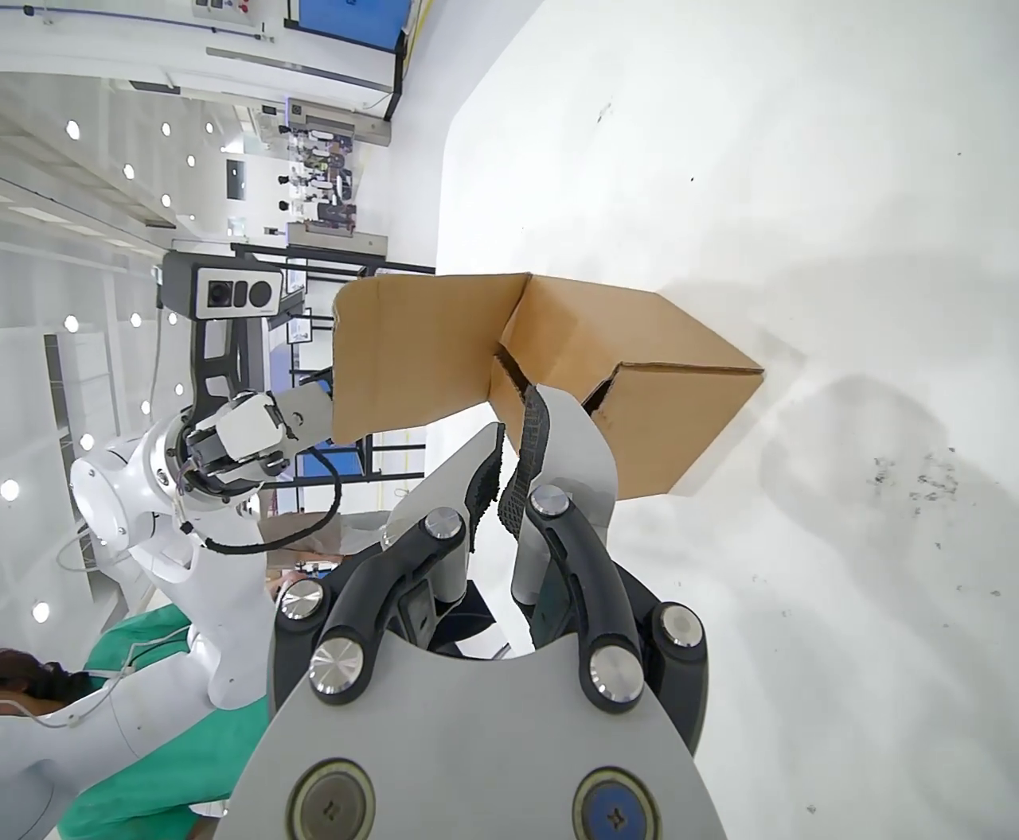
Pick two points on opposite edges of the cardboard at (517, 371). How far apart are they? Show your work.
Actual size ≈ 18.3 cm
Opposite edges: (334, 334), (734, 415)
Apparent size = √((734 − 334)² + (415 − 334)²) = 408 px
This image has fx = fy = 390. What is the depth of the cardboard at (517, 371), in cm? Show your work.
Depth = focal length × actual size ÷ apparent size = 390 × 18.3 ÷ 408 = 17.5 cm
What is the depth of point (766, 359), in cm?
16.1
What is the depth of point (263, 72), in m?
2.978
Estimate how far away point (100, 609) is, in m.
3.633
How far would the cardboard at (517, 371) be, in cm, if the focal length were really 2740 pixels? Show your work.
Depth = focal length × actual size ÷ apparent size = 2740 × 18.3 ÷ 408 = 122.9 cm
